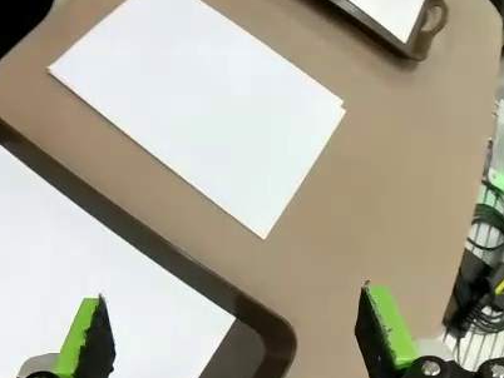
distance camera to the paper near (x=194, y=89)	51.1 centimeters
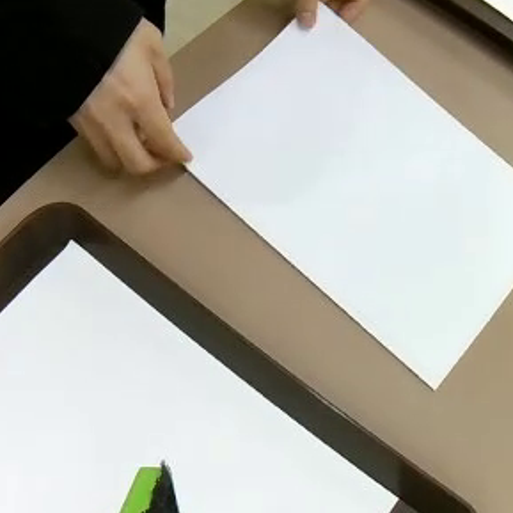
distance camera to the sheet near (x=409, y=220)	51.8 centimeters
